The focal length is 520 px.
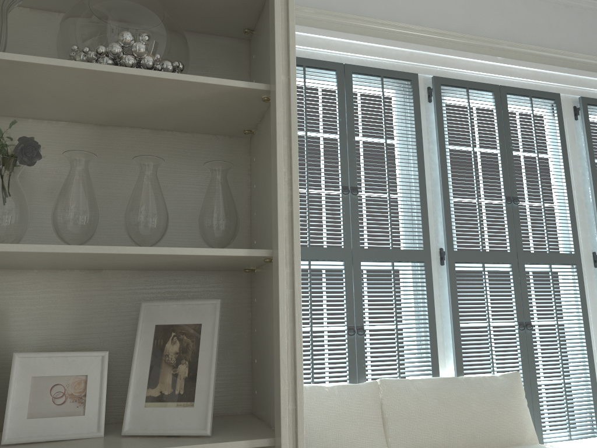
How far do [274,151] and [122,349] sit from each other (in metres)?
0.66

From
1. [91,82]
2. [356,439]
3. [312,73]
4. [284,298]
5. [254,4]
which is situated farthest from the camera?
[312,73]

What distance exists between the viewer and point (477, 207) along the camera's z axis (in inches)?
108

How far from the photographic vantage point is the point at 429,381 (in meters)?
2.41

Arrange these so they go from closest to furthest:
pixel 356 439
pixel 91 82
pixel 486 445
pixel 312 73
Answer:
pixel 91 82
pixel 356 439
pixel 486 445
pixel 312 73

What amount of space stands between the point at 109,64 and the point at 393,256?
1701mm

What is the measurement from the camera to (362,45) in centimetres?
274

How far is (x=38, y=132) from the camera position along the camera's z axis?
55.1 inches

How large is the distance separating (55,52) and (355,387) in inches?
68.7

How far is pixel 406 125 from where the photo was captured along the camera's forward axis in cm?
280

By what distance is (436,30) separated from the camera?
2.86 m

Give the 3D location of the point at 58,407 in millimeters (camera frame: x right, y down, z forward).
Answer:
(-537, 410, 1157)

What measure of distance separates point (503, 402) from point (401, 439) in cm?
56

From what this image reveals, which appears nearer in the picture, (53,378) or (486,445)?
(53,378)

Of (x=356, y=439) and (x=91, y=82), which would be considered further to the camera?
(x=356, y=439)

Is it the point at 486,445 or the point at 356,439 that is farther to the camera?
the point at 486,445

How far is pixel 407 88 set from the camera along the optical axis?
2827mm

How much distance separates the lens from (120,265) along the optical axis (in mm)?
1293

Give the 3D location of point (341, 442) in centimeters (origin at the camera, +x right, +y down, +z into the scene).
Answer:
(18, 90, 214)

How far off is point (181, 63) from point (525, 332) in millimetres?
2241

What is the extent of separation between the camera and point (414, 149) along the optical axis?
276 cm

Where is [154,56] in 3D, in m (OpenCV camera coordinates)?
(-0.34, -0.40, 1.23)

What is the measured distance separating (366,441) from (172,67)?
1690 millimetres
